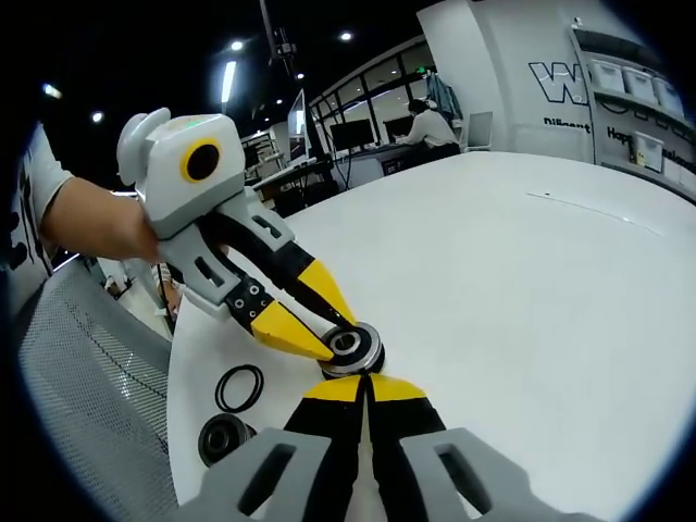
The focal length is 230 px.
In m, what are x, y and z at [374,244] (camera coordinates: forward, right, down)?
(0.290, 0.020, -0.030)

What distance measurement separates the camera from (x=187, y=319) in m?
0.256

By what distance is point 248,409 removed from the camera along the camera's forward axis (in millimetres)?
124

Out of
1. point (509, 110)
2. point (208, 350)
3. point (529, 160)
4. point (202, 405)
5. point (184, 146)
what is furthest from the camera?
point (509, 110)

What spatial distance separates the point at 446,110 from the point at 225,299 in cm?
232.4

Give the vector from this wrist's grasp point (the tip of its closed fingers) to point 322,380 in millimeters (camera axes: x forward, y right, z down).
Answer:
(11, -28, 11)

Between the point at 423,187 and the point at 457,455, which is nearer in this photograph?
the point at 457,455

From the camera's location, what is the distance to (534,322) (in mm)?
121

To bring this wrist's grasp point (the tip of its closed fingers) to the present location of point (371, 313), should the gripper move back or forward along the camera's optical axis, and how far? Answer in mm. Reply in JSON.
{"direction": "forward", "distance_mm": 55}

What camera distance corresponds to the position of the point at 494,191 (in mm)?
354

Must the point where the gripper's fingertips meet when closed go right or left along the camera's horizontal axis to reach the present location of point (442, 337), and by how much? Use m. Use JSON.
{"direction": "right", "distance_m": 0.051}

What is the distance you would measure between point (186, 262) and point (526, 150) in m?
1.282

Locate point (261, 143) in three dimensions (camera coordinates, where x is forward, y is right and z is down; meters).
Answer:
(3.784, -1.914, -2.464)

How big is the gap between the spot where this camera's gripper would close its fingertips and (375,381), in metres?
0.027

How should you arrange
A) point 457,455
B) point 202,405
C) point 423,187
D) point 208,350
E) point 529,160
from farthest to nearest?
1. point 529,160
2. point 423,187
3. point 208,350
4. point 202,405
5. point 457,455

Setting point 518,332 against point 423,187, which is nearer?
point 518,332

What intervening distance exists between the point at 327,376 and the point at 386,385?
0.048 m

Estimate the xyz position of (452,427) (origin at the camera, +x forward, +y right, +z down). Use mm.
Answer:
(87, 47, 79)

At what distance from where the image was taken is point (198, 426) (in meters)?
0.110

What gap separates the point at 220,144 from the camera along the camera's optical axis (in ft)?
0.304

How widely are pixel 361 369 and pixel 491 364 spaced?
0.076 meters

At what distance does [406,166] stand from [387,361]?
2.090 m

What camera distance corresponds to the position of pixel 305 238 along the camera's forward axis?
1.248 feet

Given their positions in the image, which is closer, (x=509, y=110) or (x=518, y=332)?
(x=518, y=332)

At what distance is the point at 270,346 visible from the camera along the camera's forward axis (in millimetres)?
117

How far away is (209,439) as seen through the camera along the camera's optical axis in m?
0.084

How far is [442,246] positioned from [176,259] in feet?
0.790
